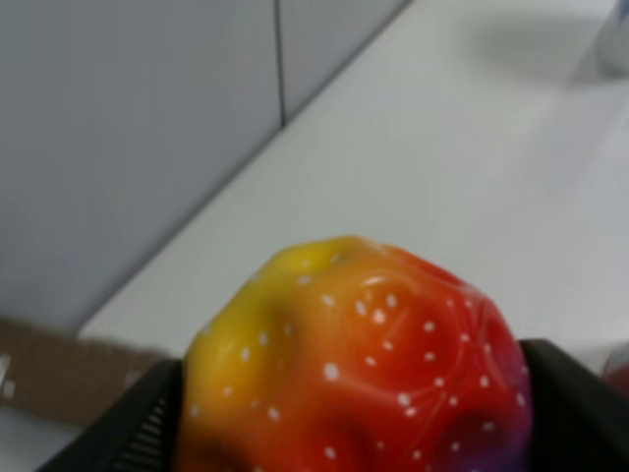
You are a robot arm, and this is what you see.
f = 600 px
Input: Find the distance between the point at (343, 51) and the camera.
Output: 53.1cm.
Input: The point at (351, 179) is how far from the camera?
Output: 45.5cm.
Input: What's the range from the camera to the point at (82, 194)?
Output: 33.3cm.
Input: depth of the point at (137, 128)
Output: 34.5cm.
